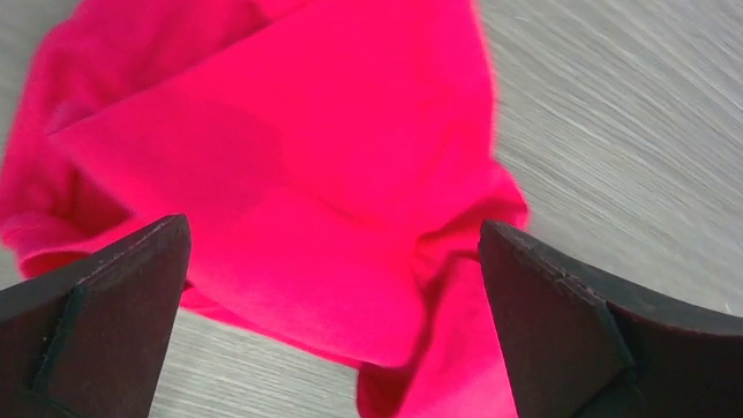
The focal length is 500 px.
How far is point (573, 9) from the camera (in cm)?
27.8
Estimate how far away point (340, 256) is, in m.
0.23
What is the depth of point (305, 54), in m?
0.22
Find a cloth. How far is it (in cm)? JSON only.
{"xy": [257, 97], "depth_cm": 21.9}
